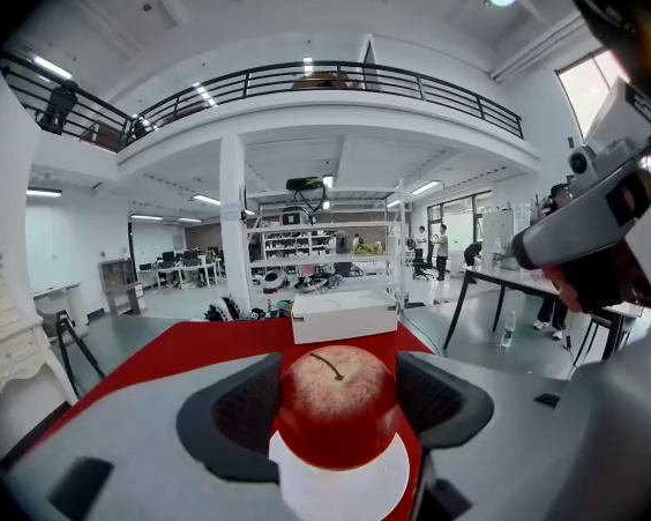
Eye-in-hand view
1. Give me the depth of pixel x=425, y=199.
Somewhere near 5.37m.
2. Give me the depth of pixel x=293, y=116.
1.78m from the camera.
3. How far back from the lens is pixel x=360, y=169?
Roughly 3.79m.
